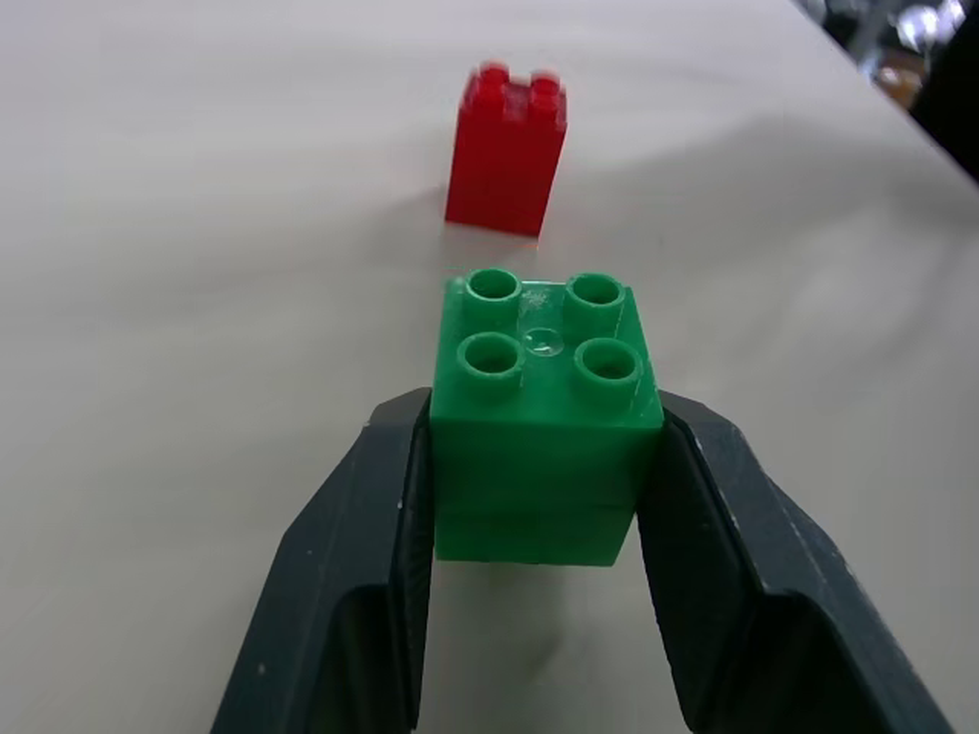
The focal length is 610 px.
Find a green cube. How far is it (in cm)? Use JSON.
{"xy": [542, 412], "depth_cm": 8.2}
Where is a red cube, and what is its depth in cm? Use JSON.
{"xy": [508, 147], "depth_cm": 18.0}
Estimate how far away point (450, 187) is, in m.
0.191
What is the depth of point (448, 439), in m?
0.084
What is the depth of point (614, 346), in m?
0.086
